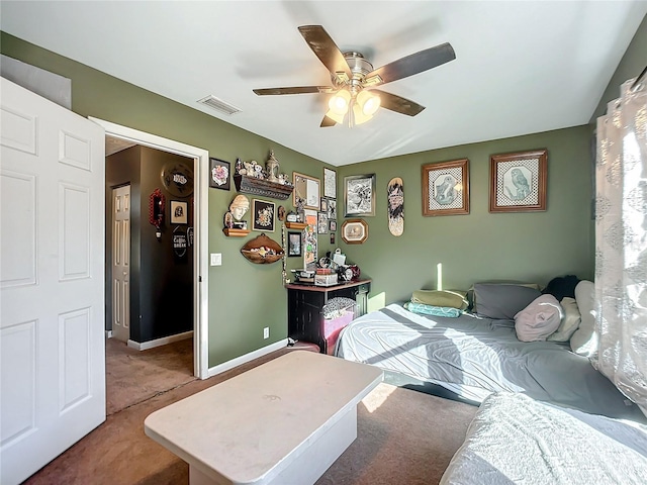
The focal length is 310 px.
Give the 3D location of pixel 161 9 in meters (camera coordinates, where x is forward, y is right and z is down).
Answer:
(1.59, -0.84, -1.21)

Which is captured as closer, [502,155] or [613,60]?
[613,60]

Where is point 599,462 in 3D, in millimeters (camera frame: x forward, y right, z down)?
(1062, 956, 761)

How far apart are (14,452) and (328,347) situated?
2.48 m

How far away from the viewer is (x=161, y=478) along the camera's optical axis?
167 centimetres

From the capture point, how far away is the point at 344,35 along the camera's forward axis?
1772 mm

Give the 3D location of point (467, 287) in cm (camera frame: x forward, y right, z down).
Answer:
(365, 171, 54)

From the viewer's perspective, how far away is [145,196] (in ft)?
12.5

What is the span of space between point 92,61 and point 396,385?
11.0 ft

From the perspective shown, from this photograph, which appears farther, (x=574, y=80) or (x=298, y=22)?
(x=574, y=80)

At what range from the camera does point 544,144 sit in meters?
3.28

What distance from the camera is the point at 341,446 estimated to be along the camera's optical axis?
6.06 ft

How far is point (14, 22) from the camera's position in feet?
5.58

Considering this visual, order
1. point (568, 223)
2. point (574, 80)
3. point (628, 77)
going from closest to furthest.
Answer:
point (628, 77), point (574, 80), point (568, 223)

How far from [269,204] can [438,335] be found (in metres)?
2.21

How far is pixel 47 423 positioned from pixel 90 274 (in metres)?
0.88

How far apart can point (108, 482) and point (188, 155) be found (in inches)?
92.2

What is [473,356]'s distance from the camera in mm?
2373

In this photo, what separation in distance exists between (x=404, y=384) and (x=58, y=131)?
10.1ft

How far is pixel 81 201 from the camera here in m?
1.99

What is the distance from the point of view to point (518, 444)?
1159 millimetres

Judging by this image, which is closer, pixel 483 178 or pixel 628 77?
pixel 628 77

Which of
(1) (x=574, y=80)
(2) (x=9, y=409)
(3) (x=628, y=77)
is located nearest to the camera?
(2) (x=9, y=409)
